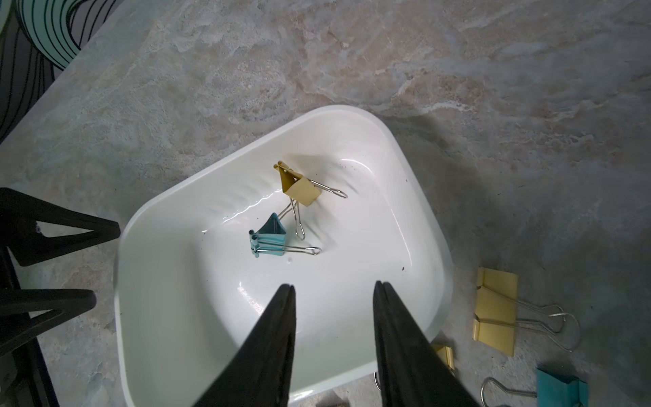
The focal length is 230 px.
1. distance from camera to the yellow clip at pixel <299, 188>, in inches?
7.7
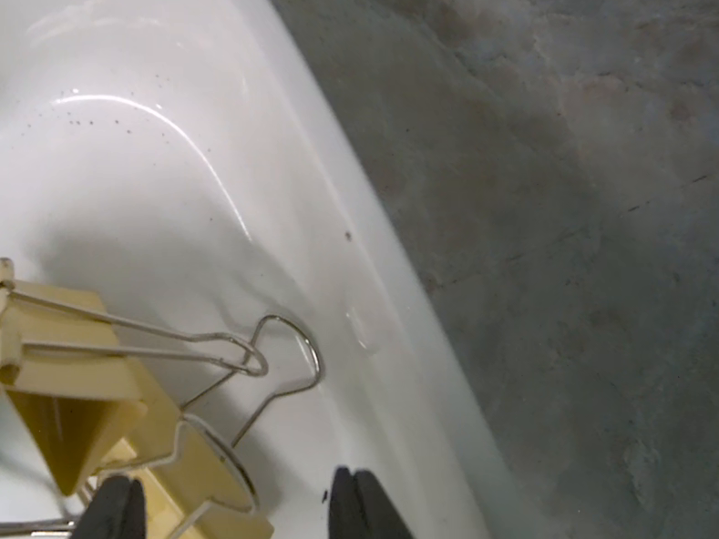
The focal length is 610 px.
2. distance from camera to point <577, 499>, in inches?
6.2
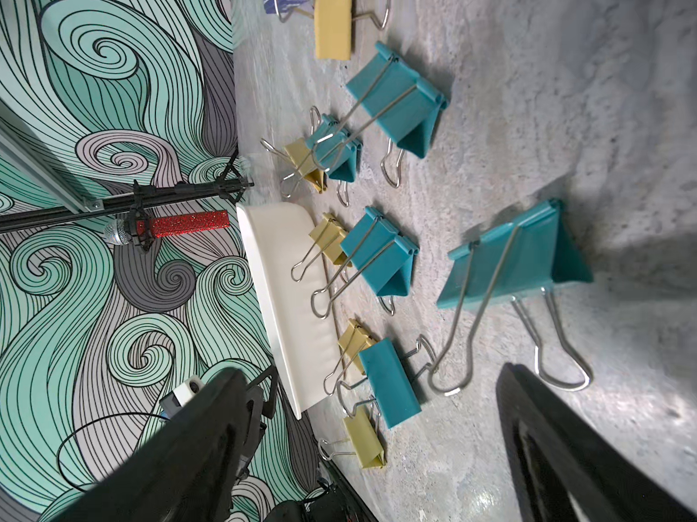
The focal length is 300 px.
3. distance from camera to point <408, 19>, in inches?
4.8
